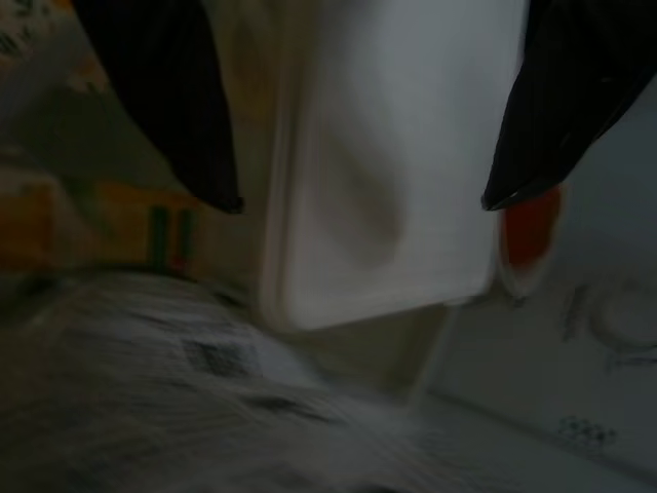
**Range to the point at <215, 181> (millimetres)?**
Around 94 mm.

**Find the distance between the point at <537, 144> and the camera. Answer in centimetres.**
Close to 8.5 cm.

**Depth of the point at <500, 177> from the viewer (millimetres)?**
Roughly 101 mm.

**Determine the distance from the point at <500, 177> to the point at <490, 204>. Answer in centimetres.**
Roughly 0.9 cm.

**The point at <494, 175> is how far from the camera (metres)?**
I'd say 0.104 m.

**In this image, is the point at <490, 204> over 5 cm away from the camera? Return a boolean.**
true

